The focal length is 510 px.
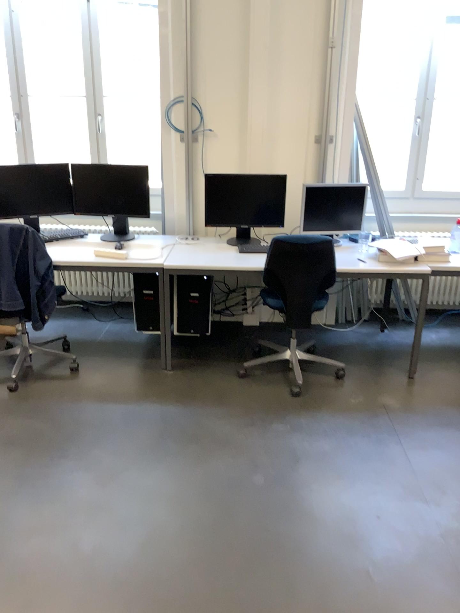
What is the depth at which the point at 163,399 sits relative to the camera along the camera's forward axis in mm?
2982

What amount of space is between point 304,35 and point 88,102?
6.02 feet

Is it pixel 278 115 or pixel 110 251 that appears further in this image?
pixel 278 115

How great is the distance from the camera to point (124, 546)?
6.41 feet

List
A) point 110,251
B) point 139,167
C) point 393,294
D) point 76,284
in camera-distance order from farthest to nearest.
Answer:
1. point 76,284
2. point 393,294
3. point 139,167
4. point 110,251

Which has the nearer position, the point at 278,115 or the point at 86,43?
the point at 278,115

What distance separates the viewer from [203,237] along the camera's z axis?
381 centimetres

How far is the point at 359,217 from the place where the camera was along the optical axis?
3.59 metres

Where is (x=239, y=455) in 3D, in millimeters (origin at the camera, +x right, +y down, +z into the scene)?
(52, 758, 2492)

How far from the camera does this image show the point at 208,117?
3668mm

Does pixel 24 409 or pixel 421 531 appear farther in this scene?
pixel 24 409

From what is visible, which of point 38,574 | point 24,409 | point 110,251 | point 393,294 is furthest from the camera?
point 393,294

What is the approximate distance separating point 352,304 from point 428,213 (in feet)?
3.36

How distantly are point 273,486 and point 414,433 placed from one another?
884 millimetres

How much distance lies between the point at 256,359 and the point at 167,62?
215cm

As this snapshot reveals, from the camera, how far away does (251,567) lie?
1.86m

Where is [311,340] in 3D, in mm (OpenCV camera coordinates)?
(604, 295, 3736)

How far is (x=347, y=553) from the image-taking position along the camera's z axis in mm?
1933

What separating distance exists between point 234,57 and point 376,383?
2.39 m

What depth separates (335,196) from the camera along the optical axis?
3.52m

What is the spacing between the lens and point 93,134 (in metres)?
4.27

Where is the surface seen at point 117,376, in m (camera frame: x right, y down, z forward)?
(-0.71, 0.49, 3.26)

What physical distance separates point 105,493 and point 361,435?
4.30 ft
